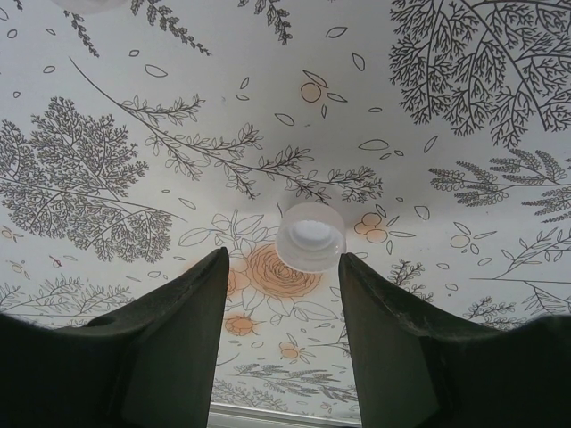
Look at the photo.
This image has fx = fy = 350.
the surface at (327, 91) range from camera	12.7 centimetres
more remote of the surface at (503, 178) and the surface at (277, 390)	the surface at (277, 390)
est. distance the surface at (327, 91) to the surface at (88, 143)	10.6 centimetres
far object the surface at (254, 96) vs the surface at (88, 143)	the surface at (88, 143)
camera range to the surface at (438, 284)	17.4 centimetres
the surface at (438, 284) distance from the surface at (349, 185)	7.3 centimetres
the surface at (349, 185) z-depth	14.8 centimetres
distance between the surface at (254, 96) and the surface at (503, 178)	10.3 centimetres
